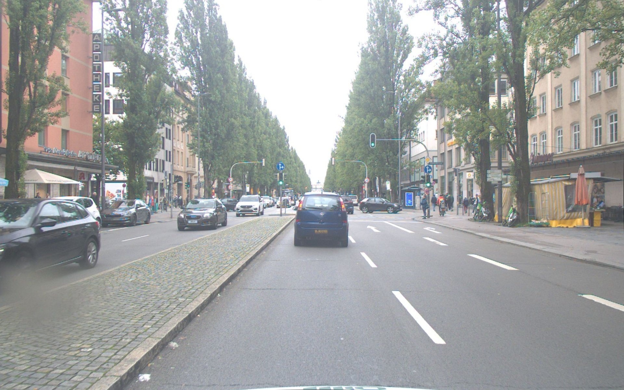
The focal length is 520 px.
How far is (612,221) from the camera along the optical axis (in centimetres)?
2844

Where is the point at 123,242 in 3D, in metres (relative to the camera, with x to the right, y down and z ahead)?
(-6.74, 1.67, 18.21)

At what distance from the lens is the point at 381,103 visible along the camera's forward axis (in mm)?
73486

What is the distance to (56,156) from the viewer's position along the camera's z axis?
135 feet

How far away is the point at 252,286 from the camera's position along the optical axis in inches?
338

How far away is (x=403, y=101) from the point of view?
75.2 m

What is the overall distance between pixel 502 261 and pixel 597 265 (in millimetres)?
2076

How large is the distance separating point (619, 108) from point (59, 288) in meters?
31.4

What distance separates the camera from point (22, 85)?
27.7 metres

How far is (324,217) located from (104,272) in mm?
6654

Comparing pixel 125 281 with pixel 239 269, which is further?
pixel 239 269

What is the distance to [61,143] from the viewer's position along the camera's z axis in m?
42.0

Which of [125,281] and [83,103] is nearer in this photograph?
[125,281]

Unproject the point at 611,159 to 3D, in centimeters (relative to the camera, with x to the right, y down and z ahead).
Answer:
(1610, -167, 2865)

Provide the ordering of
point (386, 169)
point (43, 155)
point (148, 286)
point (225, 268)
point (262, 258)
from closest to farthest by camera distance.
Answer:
1. point (148, 286)
2. point (225, 268)
3. point (262, 258)
4. point (43, 155)
5. point (386, 169)

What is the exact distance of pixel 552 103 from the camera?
1544 inches

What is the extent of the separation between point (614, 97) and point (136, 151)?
1382 inches

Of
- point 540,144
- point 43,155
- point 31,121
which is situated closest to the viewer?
point 31,121

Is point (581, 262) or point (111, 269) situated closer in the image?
point (111, 269)

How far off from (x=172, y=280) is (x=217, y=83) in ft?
223

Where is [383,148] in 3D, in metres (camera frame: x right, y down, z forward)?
(9.34, -5.86, 74.42)

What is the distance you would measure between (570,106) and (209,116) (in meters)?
49.6

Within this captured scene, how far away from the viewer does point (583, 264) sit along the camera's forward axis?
41.0 feet
